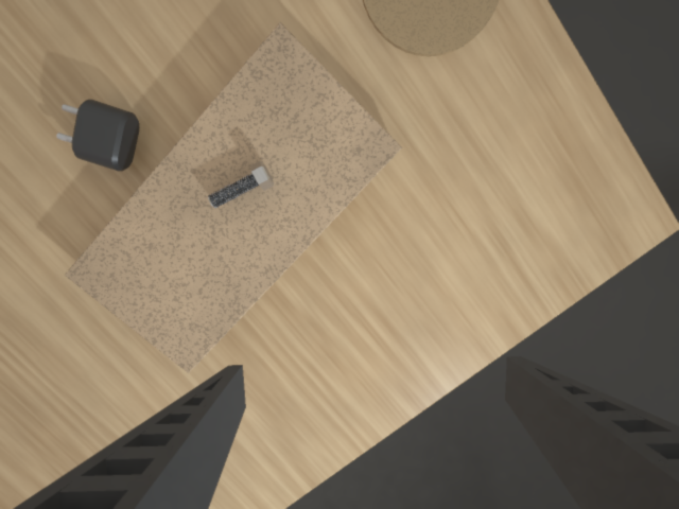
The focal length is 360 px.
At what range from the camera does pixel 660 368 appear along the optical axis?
1164mm

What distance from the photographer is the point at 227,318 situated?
259 millimetres

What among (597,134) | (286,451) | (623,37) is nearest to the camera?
(597,134)

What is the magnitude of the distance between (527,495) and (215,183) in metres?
1.512

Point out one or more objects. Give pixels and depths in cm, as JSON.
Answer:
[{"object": "plug", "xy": [103, 135], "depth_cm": 23.2}, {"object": "bolt", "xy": [243, 186], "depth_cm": 23.0}, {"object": "box", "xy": [251, 238], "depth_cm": 24.9}]

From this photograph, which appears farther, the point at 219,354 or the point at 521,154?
the point at 219,354

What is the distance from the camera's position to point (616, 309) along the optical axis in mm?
1121

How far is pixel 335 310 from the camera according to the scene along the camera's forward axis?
28.4 cm

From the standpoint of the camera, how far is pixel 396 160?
265 millimetres

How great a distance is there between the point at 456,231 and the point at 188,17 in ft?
0.790

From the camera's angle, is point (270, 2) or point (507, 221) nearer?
point (270, 2)

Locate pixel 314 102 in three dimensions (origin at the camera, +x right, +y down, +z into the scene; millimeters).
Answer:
(-16, -99, 234)

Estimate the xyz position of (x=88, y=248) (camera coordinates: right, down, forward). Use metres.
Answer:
(-0.171, -0.004, 0.246)

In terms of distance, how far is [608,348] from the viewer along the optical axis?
1.144 m

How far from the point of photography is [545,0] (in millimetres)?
248

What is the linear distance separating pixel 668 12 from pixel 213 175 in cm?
135.2

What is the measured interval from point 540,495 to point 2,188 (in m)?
1.612

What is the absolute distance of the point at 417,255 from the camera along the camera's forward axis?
278 millimetres
